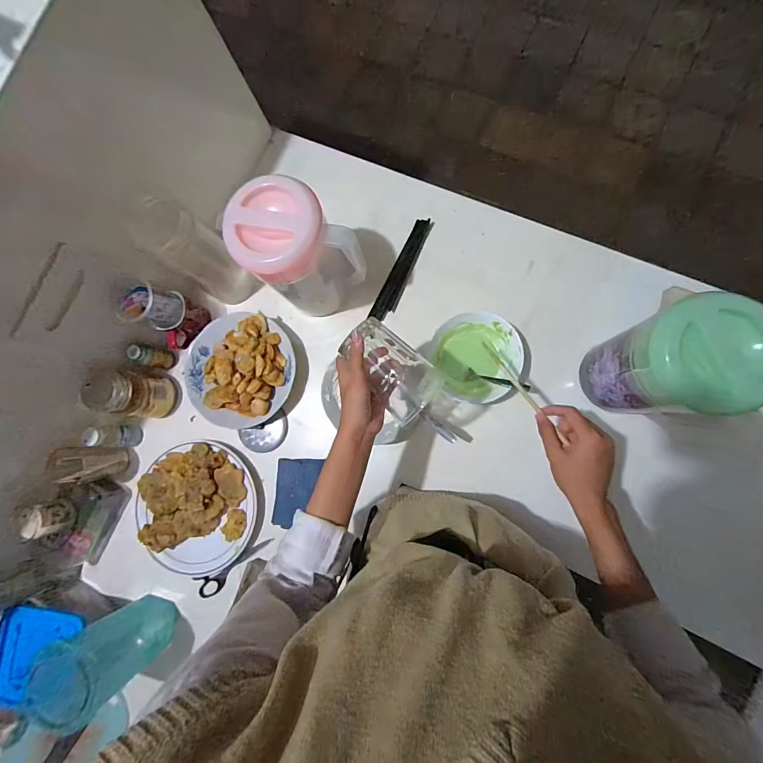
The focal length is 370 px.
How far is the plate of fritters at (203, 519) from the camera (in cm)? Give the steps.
Edges: (196, 442), (196, 579)
Actual size ≈ 23.0 cm
Size in the image = 579 − 442 = 137 px
Distance = focal length × actual size / size in the image = 370 × 23.0 / 137 = 62.1 cm
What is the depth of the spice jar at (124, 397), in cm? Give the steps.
Edges: (80, 389), (181, 397)
Actual size ≈ 17.0 cm
Size in the image = √((181 − 80)² + (397 − 389)²) = 101 px
Distance = focal length × actual size / size in the image = 370 × 17.0 / 101 = 62.3 cm
